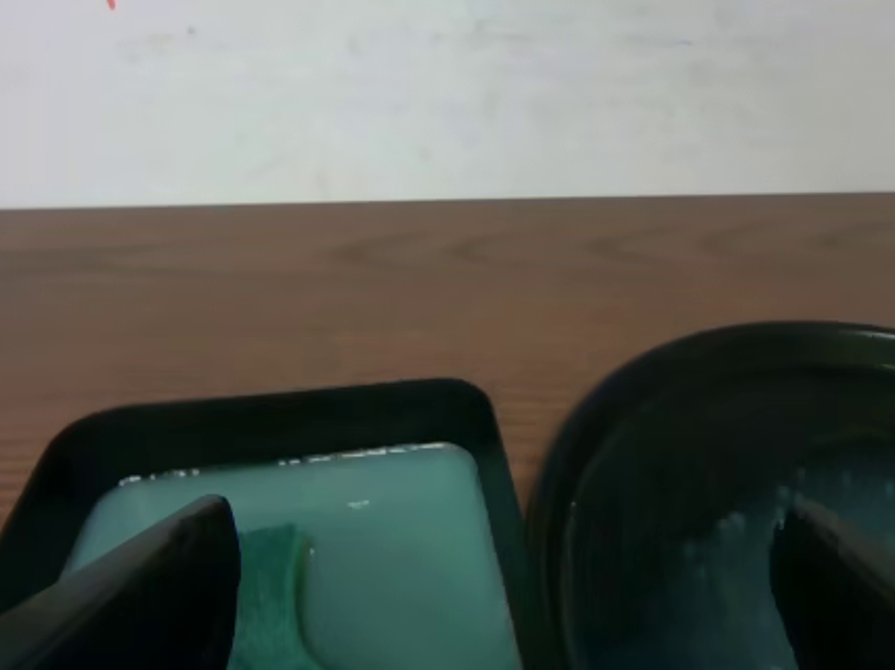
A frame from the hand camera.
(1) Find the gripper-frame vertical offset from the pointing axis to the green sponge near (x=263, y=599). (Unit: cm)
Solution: down 13.0 centimeters
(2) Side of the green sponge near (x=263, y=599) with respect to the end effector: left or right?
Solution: left
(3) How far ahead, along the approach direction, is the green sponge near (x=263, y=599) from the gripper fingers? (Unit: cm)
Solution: approximately 9.6 centimeters
